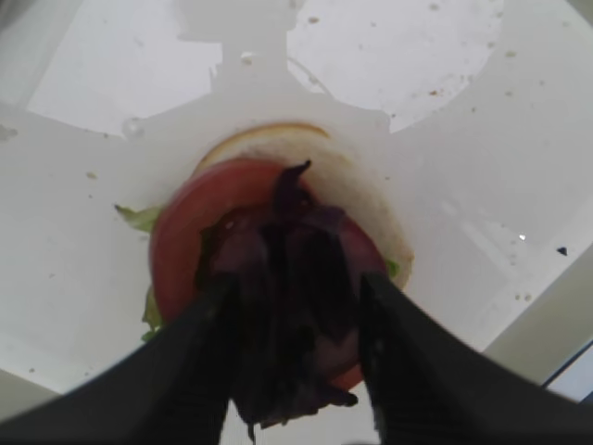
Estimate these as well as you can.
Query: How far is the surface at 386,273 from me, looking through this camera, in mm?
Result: It's 143 millimetres away.
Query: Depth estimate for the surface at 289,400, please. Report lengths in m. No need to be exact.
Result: 0.13 metres or so.
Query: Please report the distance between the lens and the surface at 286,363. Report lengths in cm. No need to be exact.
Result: I'd estimate 13 centimetres.
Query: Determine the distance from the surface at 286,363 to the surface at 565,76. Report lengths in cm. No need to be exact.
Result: I get 13 centimetres.
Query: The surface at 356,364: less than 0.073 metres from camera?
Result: No
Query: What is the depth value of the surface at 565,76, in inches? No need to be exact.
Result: The surface at 565,76 sits about 6 inches away.
